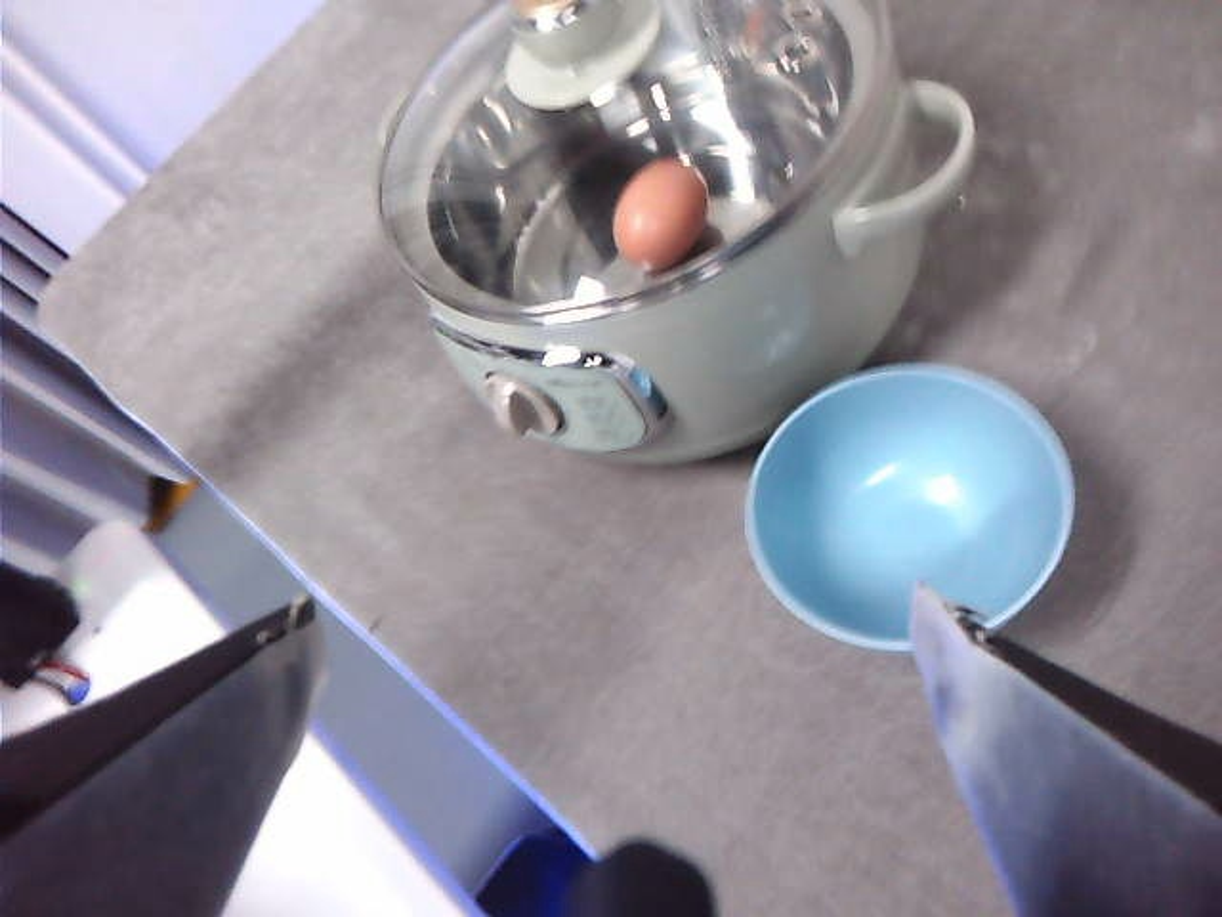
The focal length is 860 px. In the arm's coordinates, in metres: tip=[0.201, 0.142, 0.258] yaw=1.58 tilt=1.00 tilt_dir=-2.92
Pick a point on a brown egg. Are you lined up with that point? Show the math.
Brown egg: at (663, 201)
Where the gripper would land, going straight down: (819, 875)
Error right in the picture ≈ -0.029 m
Error up in the picture ≈ 0.284 m
Picture right, in the arm's axes = (cos(yaw), sin(yaw)) = (cos(1.58), sin(1.58)) = (-0.009, 1.000)
Picture up, in the arm's axes = (-sin(yaw), cos(yaw)) = (-1.000, -0.009)
Move = error right × picture right + error up × picture up = -0.029 × (-0.009, 1.000) + 0.284 × (-1.000, -0.009) = (-0.284, -0.032) m
Target = tip + move = (0.201, 0.142) + (-0.284, -0.032) = (-0.083, 0.110) m
Distance to move = √((-0.284)² + (-0.032)²) = 0.286 m
Lined up (within 0.02 m)? 0.286 ≥ 0.02, so no
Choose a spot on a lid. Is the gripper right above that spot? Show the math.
Lid: at (516, 148)
Where the gripper would land, going straight down: (819, 875)
Error right in the picture ≈ -0.109 m
Error up in the picture ≈ 0.348 m
Picture right, in the arm's axes = (cos(yaw), sin(yaw)) = (cos(1.58), sin(1.58)) = (-0.009, 1.000)
Picture up, in the arm's axes = (-sin(yaw), cos(yaw)) = (-1.000, -0.009)
Move = error right × picture right + error up × picture up = -0.109 × (-0.009, 1.000) + 0.348 × (-1.000, -0.009) = (-0.347, -0.112) m
Target = tip + move = (0.201, 0.142) + (-0.347, -0.112) = (-0.146, 0.030) m
Distance to move = √((-0.347)² + (-0.112)²) = 0.365 m
Lined up (within 0.02 m)? 0.365 ≥ 0.02, so no
